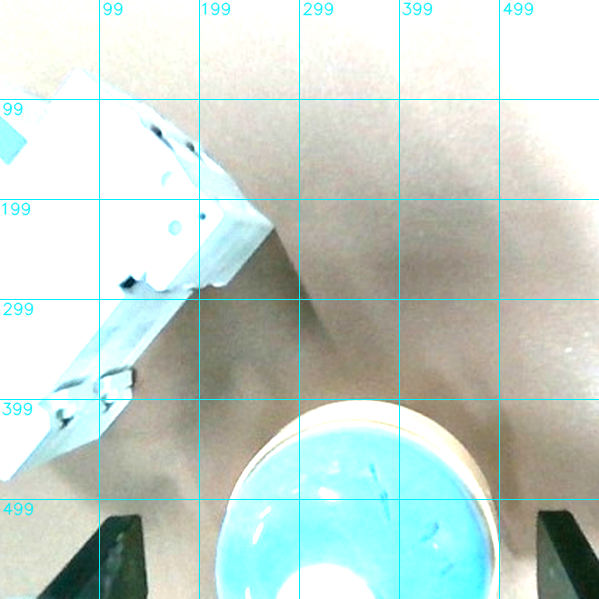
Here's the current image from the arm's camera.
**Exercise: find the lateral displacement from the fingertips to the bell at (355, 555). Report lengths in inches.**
right by 0.2 inches

